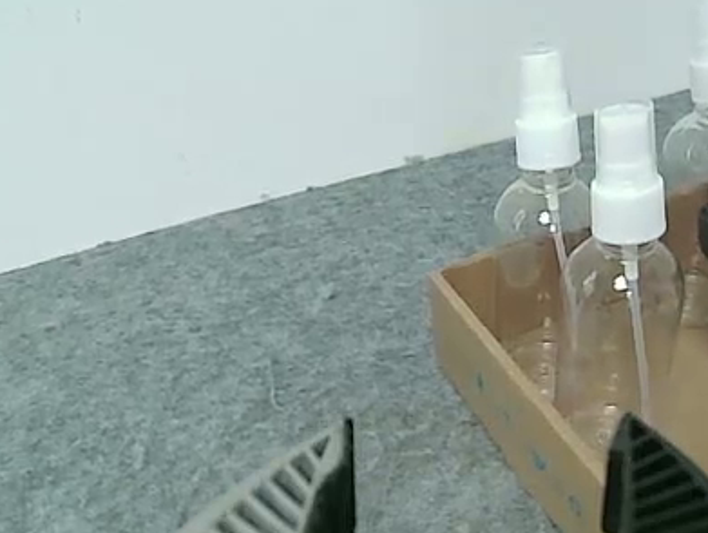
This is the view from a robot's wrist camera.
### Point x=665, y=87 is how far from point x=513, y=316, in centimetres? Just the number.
27.4

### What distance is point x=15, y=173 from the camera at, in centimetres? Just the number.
43.2

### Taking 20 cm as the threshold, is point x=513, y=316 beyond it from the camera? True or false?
true

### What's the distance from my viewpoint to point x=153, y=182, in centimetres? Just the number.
45.1

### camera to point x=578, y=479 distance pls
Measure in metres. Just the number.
0.229

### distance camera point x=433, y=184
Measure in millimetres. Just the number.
446

